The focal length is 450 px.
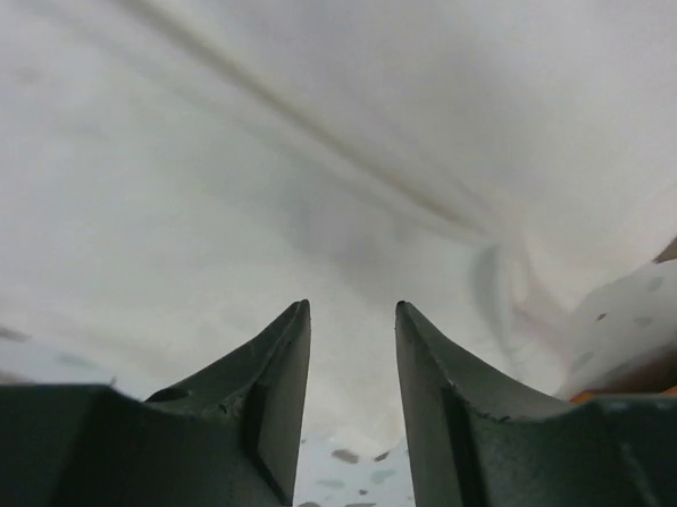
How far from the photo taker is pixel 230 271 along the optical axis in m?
0.17

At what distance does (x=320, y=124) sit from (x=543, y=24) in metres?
0.07

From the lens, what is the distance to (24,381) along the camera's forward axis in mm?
207

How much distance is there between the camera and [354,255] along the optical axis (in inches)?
6.70

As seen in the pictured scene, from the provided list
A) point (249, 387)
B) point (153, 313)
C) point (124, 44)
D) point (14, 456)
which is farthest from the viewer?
point (153, 313)

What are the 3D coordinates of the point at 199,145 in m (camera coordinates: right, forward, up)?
(-0.043, 0.141, 0.033)

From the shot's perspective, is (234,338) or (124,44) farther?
(234,338)

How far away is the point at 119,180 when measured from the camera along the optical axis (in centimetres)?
14.7

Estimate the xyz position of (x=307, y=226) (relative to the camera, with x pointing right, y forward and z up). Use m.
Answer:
(-0.011, 0.161, 0.010)

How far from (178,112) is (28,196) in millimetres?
61

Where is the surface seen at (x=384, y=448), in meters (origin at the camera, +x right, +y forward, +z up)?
(0.027, 0.261, -0.116)

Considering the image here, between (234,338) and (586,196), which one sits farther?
(234,338)

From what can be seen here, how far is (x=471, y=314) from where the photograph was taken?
19.4 centimetres

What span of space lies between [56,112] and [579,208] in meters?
0.18

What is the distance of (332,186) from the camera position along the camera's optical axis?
0.497 feet

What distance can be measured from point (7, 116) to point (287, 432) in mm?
121

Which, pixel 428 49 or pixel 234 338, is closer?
pixel 428 49

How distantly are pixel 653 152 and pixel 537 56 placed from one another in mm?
59

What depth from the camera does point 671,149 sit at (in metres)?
0.15

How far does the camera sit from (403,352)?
0.429 feet

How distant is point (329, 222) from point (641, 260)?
0.428ft

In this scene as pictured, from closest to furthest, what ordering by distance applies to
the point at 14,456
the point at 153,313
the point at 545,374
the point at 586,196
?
the point at 14,456 < the point at 586,196 < the point at 153,313 < the point at 545,374

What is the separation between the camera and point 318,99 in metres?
0.13
